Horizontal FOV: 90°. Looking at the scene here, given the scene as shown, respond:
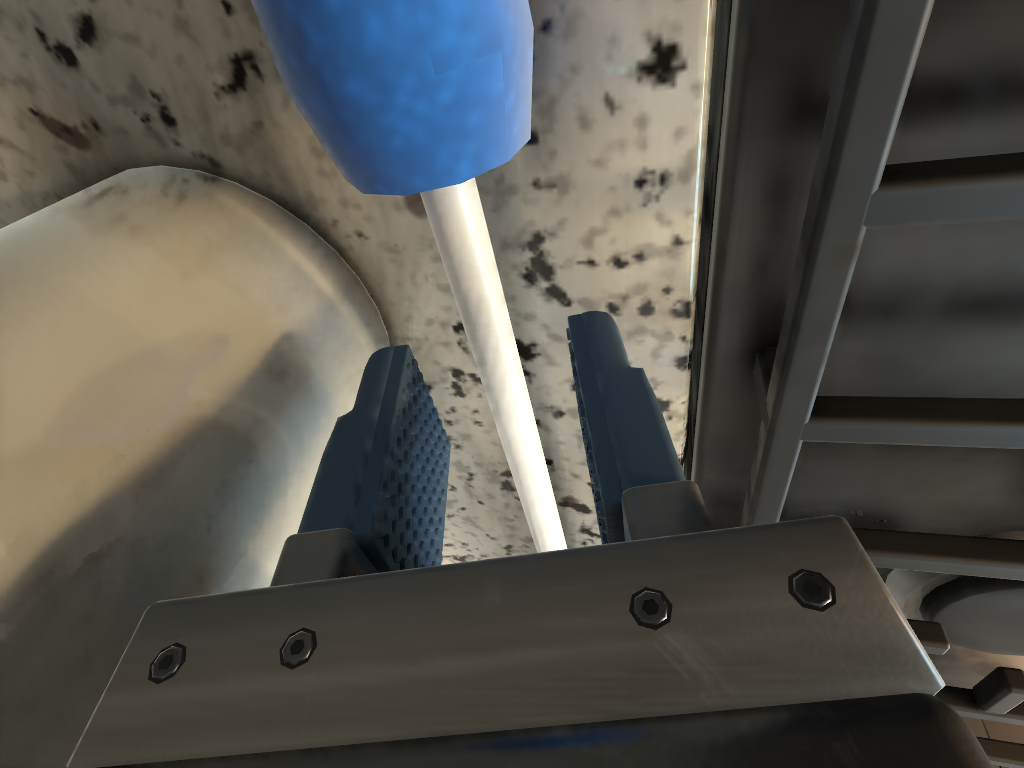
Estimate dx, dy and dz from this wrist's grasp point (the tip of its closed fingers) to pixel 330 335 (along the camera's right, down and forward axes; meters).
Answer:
(-0.054, -0.016, 0.027)

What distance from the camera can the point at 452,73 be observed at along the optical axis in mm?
86

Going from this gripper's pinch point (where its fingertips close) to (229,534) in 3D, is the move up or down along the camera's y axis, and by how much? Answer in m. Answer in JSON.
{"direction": "down", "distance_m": 0.034}

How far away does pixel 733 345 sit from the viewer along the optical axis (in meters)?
0.165

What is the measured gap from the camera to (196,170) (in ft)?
0.521

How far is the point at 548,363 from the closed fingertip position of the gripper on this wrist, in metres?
0.060

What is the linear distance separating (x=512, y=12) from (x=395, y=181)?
0.036m

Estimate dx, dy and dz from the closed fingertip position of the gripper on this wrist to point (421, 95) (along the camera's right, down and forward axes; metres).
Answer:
(-0.013, -0.050, -0.044)

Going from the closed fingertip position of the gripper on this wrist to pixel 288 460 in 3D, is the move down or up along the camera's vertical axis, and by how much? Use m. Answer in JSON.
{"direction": "down", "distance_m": 0.020}

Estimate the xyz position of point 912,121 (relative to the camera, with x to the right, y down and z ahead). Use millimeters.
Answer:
(90, -59, 115)

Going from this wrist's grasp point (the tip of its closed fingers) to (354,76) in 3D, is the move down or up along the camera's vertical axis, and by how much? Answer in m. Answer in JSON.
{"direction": "up", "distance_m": 0.052}

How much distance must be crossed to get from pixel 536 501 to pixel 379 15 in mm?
170

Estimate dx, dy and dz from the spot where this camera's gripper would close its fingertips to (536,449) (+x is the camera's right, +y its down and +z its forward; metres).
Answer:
(0.012, 0.024, 0.058)

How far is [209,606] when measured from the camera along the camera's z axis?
70 millimetres

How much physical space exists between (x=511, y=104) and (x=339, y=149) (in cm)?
3.5

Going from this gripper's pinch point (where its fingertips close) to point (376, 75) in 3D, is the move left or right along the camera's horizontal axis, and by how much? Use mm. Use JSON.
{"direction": "left", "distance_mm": 20}

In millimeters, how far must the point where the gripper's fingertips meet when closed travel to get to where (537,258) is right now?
50

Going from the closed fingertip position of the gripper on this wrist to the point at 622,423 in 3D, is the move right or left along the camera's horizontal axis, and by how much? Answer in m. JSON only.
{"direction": "right", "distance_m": 0.022}

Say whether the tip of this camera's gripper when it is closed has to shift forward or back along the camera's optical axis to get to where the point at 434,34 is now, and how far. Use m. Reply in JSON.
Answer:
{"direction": "back", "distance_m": 0.049}

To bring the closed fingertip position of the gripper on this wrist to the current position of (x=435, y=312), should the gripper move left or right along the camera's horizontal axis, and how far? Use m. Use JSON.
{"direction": "left", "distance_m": 0.025}
